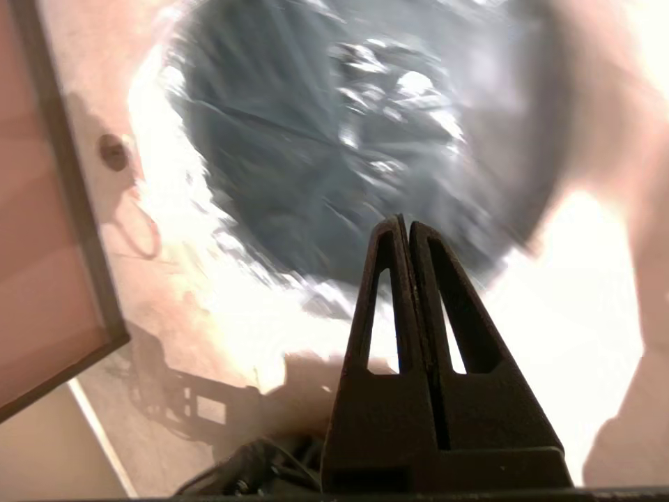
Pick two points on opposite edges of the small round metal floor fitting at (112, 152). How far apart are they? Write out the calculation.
Actual span ≈ 6.0 cm
Edge pixels: (103, 135), (122, 169)
Span in the image = sqrt((122 - 103)^2 + (169 - 135)^2) = 39 px
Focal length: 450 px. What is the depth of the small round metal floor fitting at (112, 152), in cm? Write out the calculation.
Distance = focal length * actual span / span in the image = 450 * 6.0 / 39 = 69.2 cm
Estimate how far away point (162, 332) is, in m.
0.839
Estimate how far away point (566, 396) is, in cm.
57.8
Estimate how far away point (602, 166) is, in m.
0.466
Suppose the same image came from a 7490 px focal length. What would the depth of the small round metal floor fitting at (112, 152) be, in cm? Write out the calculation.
Distance = focal length * actual span / span in the image = 7490 * 6.0 / 39 = 1152.3 cm
